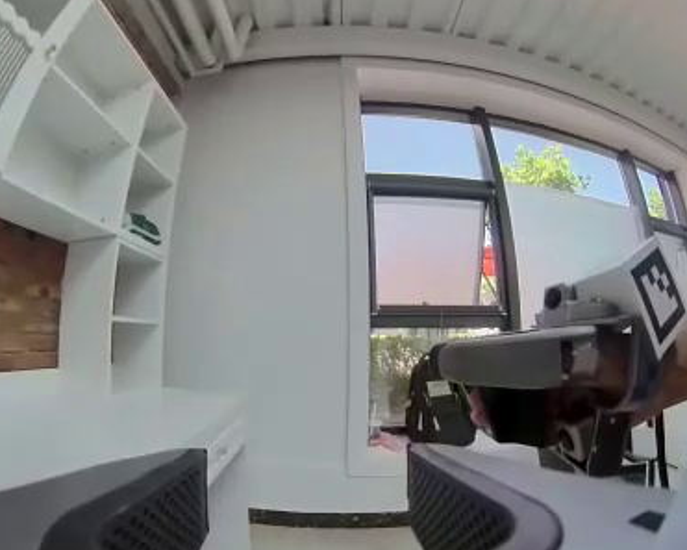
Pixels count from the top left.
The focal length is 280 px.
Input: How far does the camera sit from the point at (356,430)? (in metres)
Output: around 1.159 metres
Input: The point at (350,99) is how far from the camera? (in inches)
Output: around 61.7 inches
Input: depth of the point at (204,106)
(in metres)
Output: around 1.539 metres
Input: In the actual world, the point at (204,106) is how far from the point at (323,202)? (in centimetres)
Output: around 107.2 centimetres
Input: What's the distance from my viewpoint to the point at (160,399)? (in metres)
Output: around 0.706 metres
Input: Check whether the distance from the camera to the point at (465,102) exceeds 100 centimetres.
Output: yep
